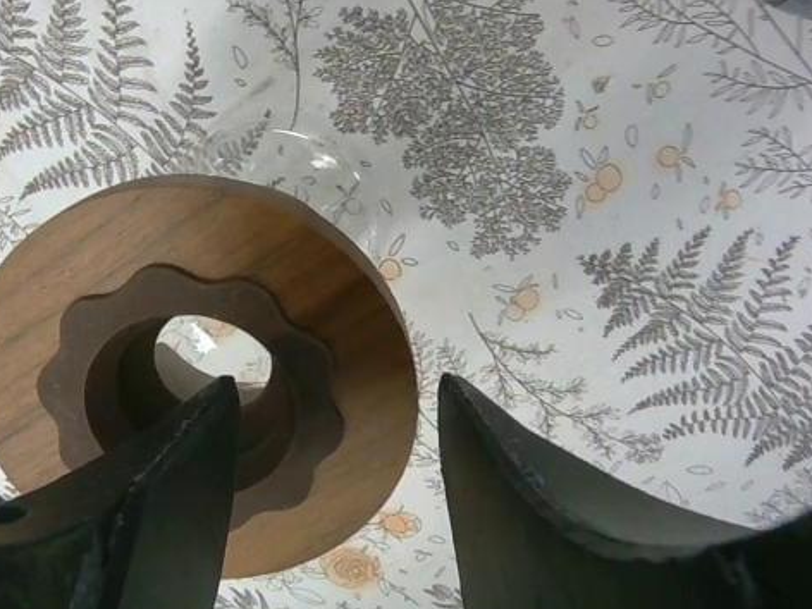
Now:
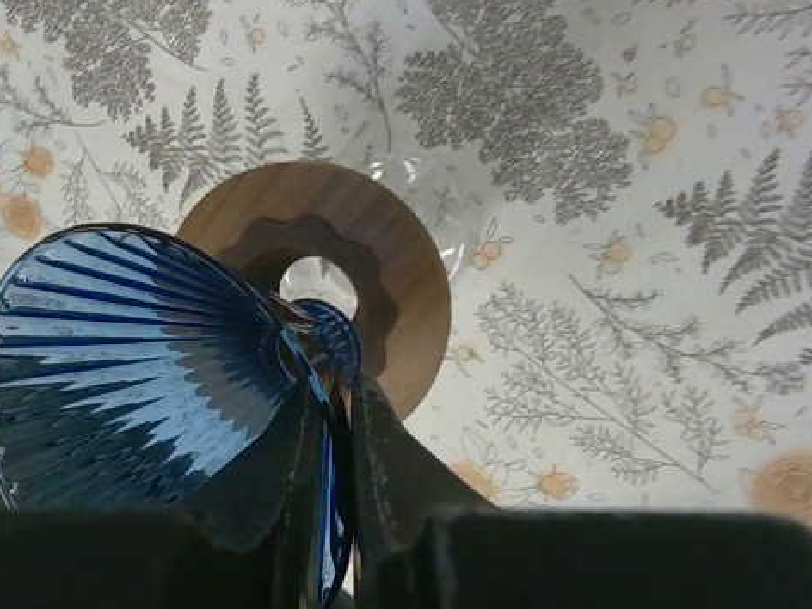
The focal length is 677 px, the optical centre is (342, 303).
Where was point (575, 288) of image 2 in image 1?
[472, 328]
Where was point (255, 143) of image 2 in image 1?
[109, 67]
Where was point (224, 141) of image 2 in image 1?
[63, 52]
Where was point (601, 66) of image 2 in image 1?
[566, 89]
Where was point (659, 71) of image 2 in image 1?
[624, 113]
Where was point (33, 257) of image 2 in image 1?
moved
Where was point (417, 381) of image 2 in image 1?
[349, 514]
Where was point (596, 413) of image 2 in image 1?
hidden
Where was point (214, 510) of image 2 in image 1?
on the gripper
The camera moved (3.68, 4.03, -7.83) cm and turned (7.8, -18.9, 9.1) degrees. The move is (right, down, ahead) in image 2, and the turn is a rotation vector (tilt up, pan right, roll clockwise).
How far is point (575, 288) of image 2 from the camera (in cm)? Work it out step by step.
Match in image 1: (472, 328)
Lens distortion: small
With the camera's turn undone = (472, 328) rotated by (-7.8, 18.9, -9.1) degrees = (743, 388)
Disparity in x = 743 - 575 = 168 px
Pixels from centre = 743 - 342 = 401 px
Depth = (focal length * move right - pixels from centre * move ahead) / disparity = (677 * 3.68 - 401 * (-7.83)) / 168 = (2491.36 - (-3139.83)) / 168 = 5631.19 / 168 = 33.5 cm
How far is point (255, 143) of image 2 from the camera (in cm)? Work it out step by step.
Match in image 1: (109, 67)
Lens distortion: small
With the camera's turn undone = (109, 67) rotated by (-7.8, 18.9, -9.1) degrees = (320, 196)
Disparity in x = 320 - 255 = 65 px
Pixels from centre = 320 - 342 = -22 px
Depth = (focal length * move right - pixels from centre * move ahead) / disparity = (677 * 3.68 - (-22) * (-7.83)) / 65 = (2491.36 - 172.26) / 65 = 2319.1 / 65 = 35.7 cm
